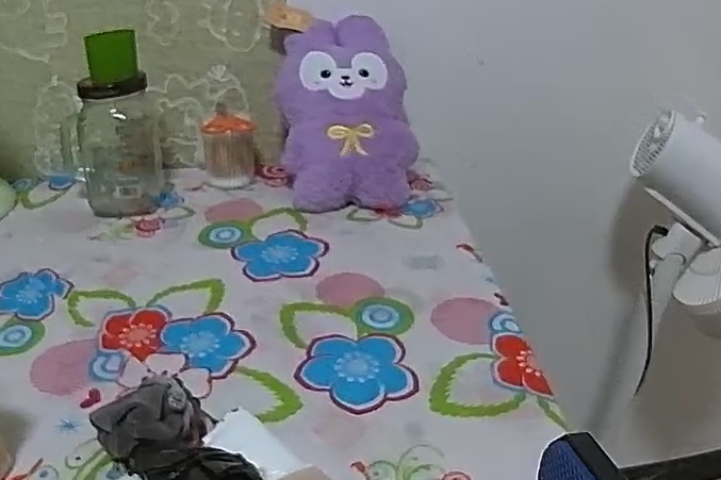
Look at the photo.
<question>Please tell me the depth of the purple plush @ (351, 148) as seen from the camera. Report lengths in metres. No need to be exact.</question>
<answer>0.63 metres</answer>
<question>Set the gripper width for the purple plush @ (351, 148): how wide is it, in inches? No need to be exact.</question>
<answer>5 inches</answer>
